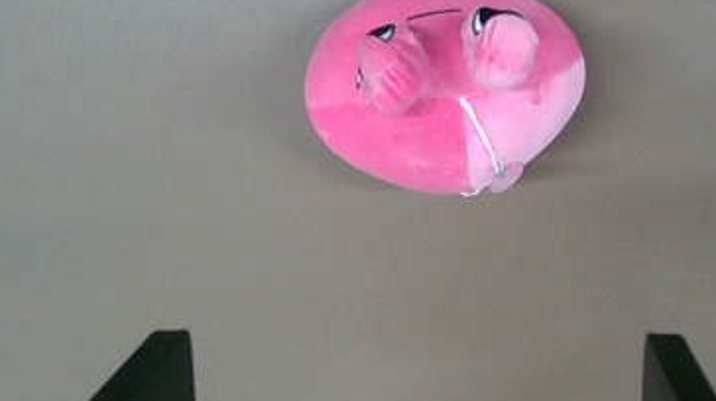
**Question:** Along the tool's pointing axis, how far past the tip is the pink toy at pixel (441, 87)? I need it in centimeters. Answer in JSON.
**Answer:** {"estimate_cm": 29.7}

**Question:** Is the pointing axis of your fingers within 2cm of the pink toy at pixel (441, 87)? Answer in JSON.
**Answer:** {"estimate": false}

